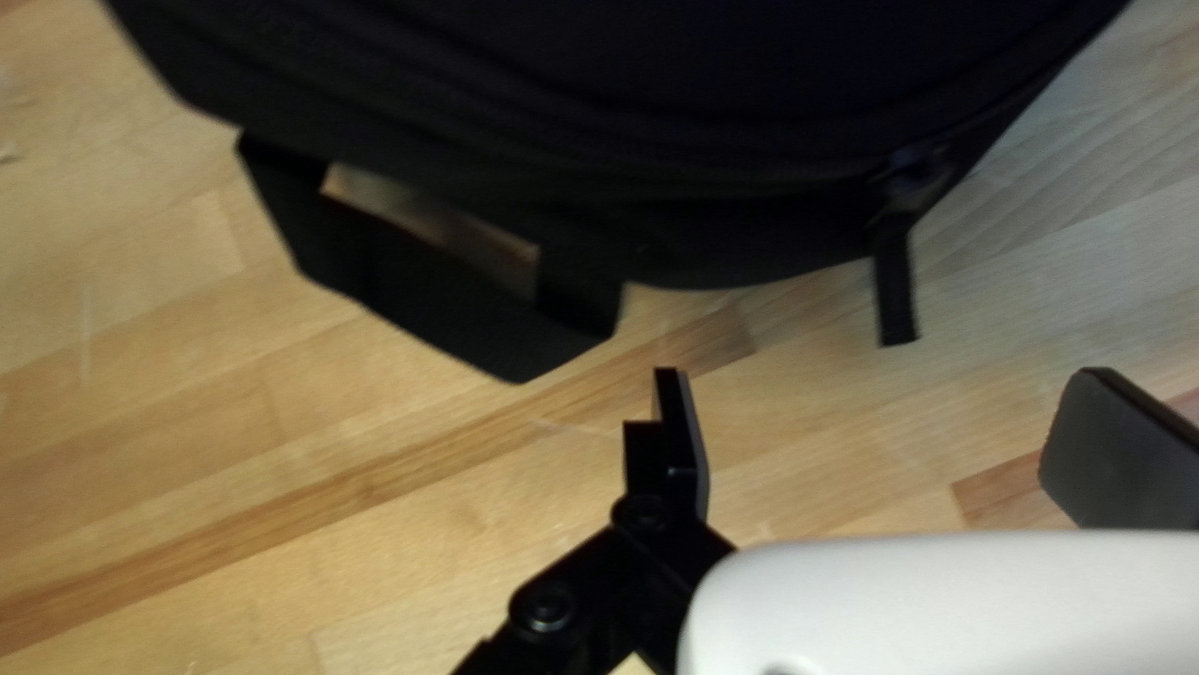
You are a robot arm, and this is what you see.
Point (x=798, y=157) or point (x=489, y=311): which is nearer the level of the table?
point (x=489, y=311)
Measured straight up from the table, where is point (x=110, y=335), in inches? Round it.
about 0 inches
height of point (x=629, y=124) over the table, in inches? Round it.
about 3 inches
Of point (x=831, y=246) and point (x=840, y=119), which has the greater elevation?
point (x=840, y=119)
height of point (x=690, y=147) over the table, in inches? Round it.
about 3 inches
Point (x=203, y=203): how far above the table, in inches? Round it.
about 0 inches
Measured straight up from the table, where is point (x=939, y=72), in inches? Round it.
about 3 inches
